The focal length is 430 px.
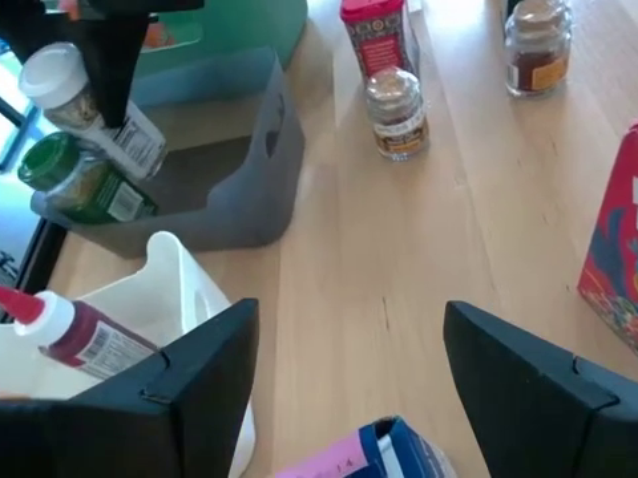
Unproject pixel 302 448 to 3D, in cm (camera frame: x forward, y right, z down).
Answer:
(24.2, -1.0, 11.9)

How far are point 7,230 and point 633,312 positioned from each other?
253.4cm

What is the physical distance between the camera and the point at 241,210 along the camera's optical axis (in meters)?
0.289

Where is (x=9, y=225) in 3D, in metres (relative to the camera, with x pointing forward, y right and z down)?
(2.097, -1.542, -0.070)

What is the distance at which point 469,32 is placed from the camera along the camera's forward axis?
38.4 cm

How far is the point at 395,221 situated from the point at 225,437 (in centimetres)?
24.0

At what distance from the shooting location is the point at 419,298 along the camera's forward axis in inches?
10.52

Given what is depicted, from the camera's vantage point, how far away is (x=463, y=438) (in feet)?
0.717

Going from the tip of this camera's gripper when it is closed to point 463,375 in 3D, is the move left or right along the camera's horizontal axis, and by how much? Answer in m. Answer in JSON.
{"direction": "right", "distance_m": 0.024}

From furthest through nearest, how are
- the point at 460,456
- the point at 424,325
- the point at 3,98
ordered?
the point at 3,98 → the point at 424,325 → the point at 460,456

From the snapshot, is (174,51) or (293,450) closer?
(293,450)

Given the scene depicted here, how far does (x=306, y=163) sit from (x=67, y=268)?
0.248 m

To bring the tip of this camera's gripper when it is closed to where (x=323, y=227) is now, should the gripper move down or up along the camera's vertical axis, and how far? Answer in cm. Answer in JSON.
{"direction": "up", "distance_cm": 2.9}

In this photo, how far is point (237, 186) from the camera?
10.93 inches

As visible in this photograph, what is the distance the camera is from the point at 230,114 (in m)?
0.431

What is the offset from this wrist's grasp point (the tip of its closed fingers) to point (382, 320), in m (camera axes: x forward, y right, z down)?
(0.158, 0.031, 0.031)

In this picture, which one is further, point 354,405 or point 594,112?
point 594,112

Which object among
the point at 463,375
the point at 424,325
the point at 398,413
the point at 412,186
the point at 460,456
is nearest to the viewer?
the point at 463,375

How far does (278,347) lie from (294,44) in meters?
0.327

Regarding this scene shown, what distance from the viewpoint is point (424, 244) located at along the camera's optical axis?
28.6 cm

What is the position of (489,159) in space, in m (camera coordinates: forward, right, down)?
(0.304, 0.120, -0.056)

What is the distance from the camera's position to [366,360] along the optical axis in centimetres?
25.7

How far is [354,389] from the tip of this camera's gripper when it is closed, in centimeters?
15.7

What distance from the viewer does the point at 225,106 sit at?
43.6cm

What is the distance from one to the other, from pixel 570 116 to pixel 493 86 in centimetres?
6.4

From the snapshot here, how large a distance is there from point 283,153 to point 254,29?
5.86 inches

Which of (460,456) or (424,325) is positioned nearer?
(460,456)
